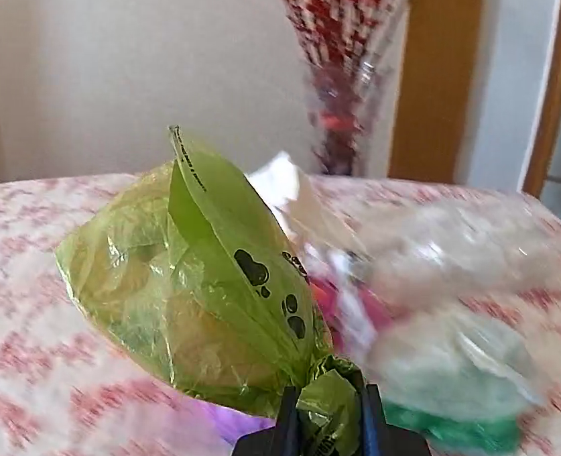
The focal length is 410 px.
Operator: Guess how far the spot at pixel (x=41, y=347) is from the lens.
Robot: 9.9 inches from the camera.
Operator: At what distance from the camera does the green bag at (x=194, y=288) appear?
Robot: 4.4 inches, roughly.
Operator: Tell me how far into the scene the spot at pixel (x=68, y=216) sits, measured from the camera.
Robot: Somewhere near 17.1 inches.
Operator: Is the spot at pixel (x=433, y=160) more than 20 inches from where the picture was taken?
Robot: Yes.
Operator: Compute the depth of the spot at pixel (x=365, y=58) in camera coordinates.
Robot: About 22.0 inches from the camera.
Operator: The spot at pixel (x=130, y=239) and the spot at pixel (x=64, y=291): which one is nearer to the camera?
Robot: That would be the spot at pixel (x=130, y=239).
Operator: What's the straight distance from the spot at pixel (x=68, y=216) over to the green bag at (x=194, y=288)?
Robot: My estimate is 15.4 inches.
